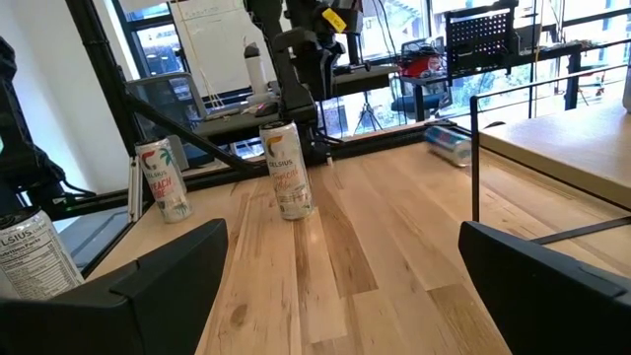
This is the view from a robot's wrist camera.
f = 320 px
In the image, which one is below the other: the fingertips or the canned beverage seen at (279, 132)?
The fingertips
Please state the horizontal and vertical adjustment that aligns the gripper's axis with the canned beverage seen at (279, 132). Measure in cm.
Left 7.5cm; down 5.1cm
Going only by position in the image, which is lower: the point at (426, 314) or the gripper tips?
The point at (426, 314)
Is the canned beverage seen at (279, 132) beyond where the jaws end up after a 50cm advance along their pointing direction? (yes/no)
No
